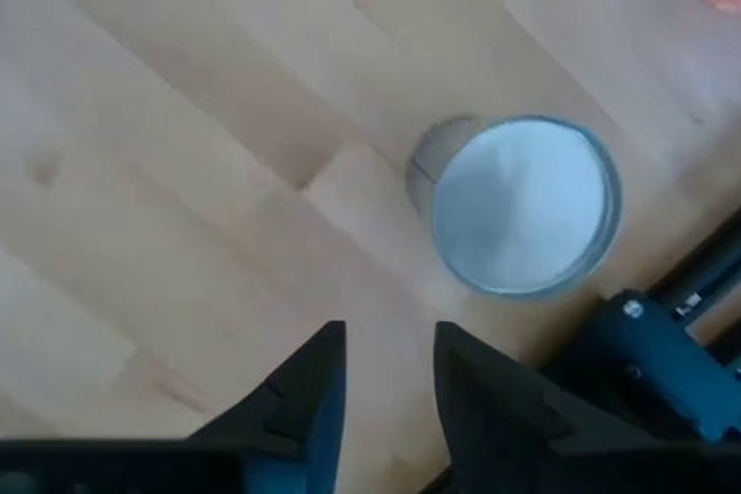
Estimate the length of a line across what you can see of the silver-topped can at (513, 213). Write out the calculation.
Real size ≈ 6.4 cm
Edge pixels: (513, 117), (513, 297)
Size in the image = 297 - 117 = 180 px
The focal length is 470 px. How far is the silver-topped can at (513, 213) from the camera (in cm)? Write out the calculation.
Distance = focal length × real size / size in the image = 470 × 6.4 / 180 = 16.7 cm
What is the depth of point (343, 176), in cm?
25.4
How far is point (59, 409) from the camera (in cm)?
30.9
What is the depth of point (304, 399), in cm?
6.4
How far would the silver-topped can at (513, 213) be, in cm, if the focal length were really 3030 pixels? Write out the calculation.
Distance = focal length × real size / size in the image = 3030 × 6.4 / 180 = 107.7 cm
